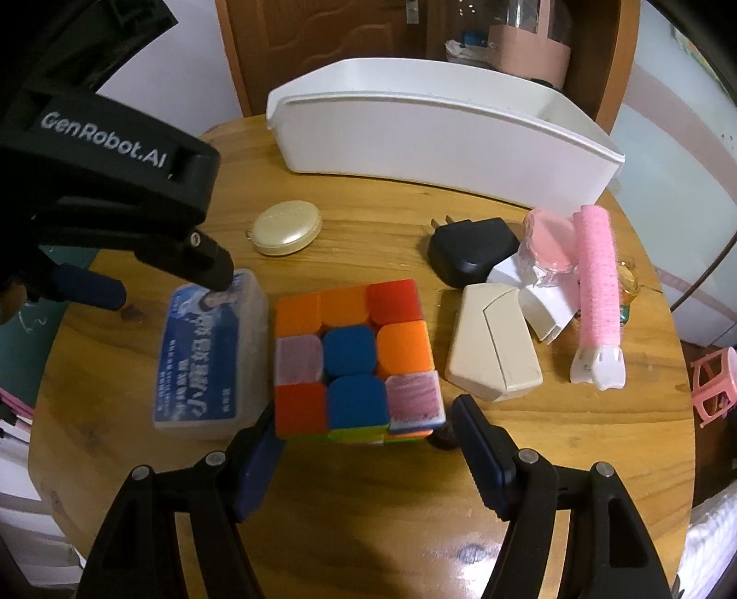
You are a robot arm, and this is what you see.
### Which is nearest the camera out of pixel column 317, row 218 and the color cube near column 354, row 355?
the color cube near column 354, row 355

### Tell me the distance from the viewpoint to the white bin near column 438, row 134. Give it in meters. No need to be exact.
0.17 m

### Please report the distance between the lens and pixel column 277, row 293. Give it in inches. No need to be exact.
7 in

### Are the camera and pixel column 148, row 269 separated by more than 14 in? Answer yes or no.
no

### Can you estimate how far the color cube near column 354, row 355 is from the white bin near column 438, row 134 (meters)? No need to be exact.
0.18 m

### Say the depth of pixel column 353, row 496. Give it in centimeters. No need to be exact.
12 cm

